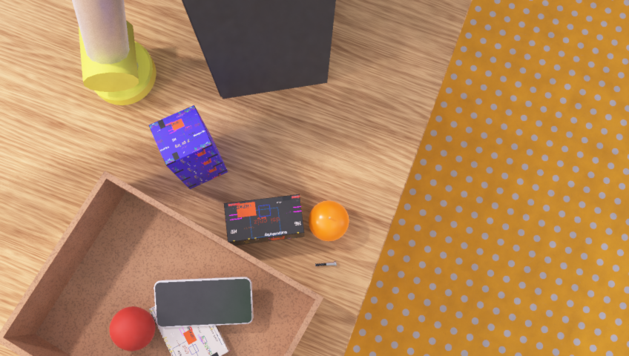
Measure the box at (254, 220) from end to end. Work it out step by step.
True span ≈ 12.6 cm
Edges: (226, 224), (302, 215)
Apparent span = √((302 − 226)² + (224 − 215)²) = 77 px
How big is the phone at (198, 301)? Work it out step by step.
True span ≈ 16.0 cm
Edges: (155, 304), (252, 299)
Apparent span = √((252 − 155)² + (304 − 299)²) = 97 px
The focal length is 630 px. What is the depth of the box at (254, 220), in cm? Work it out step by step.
Distance from the camera = focal length × true span / apparent span = 630 × 12.6 / 77 = 103.1 cm
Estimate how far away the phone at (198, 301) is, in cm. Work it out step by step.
Distance from the camera = focal length × true span / apparent span = 630 × 16.0 / 97 = 103.9 cm
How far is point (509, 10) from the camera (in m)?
1.910
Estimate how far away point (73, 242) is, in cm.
102.0
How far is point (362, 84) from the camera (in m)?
1.170
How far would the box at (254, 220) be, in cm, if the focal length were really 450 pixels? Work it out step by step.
Distance from the camera = focal length × true span / apparent span = 450 × 12.6 / 77 = 73.6 cm
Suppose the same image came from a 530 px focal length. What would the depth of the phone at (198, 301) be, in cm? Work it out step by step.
Distance from the camera = focal length × true span / apparent span = 530 × 16.0 / 97 = 87.4 cm
